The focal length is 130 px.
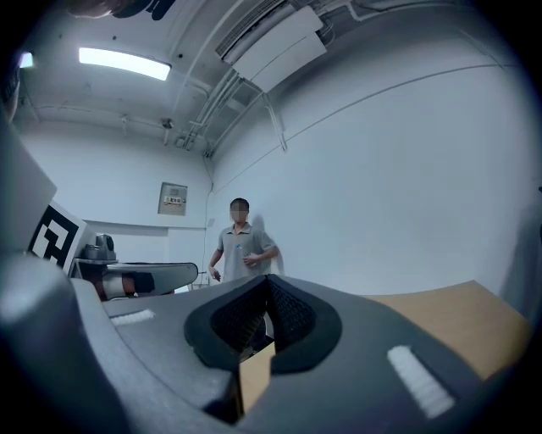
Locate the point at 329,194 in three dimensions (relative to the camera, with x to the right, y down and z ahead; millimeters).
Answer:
(421, -131, 856)

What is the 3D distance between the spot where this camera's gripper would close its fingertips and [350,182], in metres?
0.89

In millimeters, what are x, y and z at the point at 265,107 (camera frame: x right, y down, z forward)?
(-52, -1398, 1417)

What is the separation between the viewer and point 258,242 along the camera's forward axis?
112.5cm

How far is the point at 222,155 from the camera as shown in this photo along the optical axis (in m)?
2.10

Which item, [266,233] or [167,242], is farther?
[167,242]

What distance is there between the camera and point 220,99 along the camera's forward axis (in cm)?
133.1

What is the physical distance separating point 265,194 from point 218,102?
4.827 ft

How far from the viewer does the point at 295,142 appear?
108.1 centimetres

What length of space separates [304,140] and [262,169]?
542 mm

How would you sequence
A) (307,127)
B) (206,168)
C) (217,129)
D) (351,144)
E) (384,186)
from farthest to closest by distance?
1. (206,168)
2. (217,129)
3. (307,127)
4. (351,144)
5. (384,186)

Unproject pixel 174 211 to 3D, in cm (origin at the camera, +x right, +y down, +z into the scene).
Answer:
(-152.6, -2.5, 180.5)

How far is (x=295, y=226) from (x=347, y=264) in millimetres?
476

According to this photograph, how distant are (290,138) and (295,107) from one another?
0.41 m

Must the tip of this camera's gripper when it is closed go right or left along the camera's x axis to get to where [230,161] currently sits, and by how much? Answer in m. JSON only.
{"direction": "left", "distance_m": 0.593}

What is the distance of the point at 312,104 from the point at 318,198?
3.065 ft

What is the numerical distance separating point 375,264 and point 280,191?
36.08 inches

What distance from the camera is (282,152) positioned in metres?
1.18

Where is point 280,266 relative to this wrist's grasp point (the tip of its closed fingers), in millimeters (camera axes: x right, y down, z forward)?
(106, 419, 974)

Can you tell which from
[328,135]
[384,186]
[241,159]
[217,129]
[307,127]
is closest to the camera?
[384,186]

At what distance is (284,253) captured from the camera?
106.5 cm

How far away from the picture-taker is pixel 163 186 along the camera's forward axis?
1719mm

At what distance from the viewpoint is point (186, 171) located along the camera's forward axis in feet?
6.59

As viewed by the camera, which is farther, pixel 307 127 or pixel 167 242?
pixel 167 242

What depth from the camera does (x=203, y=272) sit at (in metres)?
1.92

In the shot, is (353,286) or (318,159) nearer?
(353,286)

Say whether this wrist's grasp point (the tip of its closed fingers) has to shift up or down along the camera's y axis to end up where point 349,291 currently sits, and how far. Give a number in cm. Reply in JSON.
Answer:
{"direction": "down", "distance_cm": 45.6}
